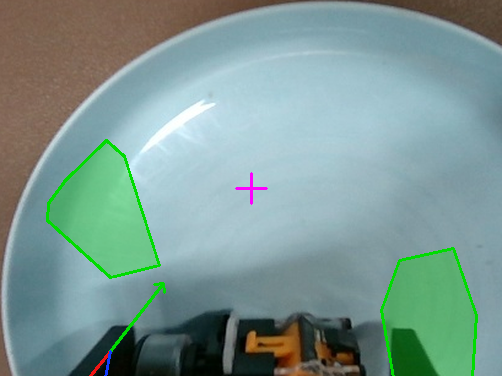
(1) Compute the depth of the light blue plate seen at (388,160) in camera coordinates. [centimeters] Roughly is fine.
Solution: 14cm.
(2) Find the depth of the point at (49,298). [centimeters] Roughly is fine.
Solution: It's about 15cm away.
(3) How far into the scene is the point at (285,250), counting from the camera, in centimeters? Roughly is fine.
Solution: It's roughly 15cm from the lens.
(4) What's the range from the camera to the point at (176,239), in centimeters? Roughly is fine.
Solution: About 15cm from the camera.
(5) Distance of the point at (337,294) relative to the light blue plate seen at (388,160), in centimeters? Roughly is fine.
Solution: Somewhere around 5cm.
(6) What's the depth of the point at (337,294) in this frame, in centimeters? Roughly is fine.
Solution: Approximately 15cm.
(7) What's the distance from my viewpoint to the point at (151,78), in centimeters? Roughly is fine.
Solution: Close to 13cm.
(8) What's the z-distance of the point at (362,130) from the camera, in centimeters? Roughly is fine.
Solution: It's about 14cm away.
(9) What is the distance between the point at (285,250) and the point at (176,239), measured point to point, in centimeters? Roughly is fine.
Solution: They're about 3cm apart.
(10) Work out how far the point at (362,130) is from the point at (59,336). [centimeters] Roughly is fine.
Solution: About 11cm apart.
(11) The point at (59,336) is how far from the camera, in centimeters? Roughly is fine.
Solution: 15cm from the camera.
